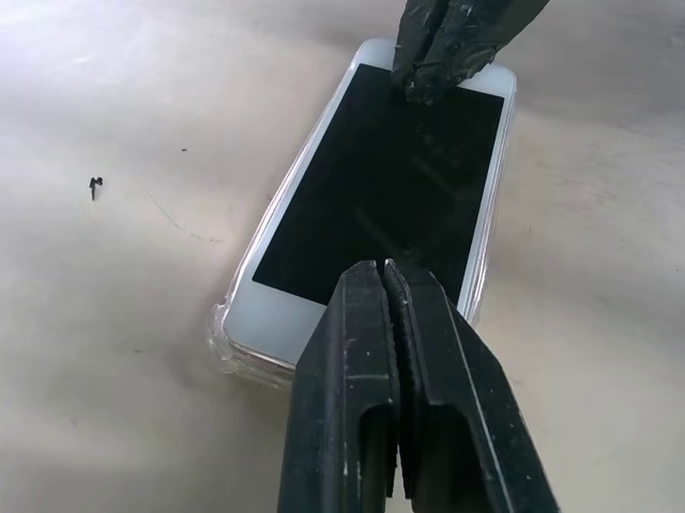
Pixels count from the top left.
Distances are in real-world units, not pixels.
Give me the direct distance from the point at (x=566, y=375) to the point at (x=110, y=485). ~0.099 m.
What's the depth to the point at (x=563, y=139)? ~0.134 m.
Work out how far the point at (x=421, y=258) is from the camera's viewpoint. ~0.110 m.
which of the point at (x=110, y=485) and the point at (x=41, y=137) does the camera see from farther away The point at (x=41, y=137).
Is the point at (x=192, y=175) more in the foreground than the point at (x=37, y=308)? Yes or no? No.
From the camera, how far is the point at (x=566, y=375)? ~0.095 m.
